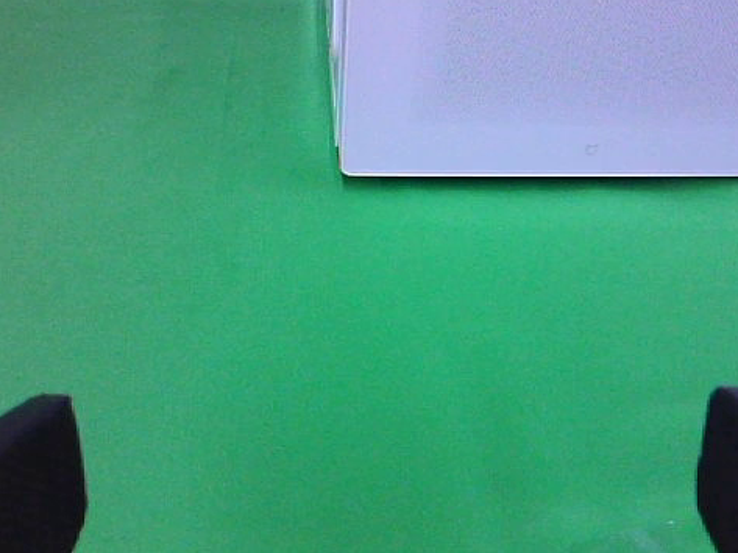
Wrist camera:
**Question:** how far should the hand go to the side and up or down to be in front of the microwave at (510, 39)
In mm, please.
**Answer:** 77 to the right / 23 up

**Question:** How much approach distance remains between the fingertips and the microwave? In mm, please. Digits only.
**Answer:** 387

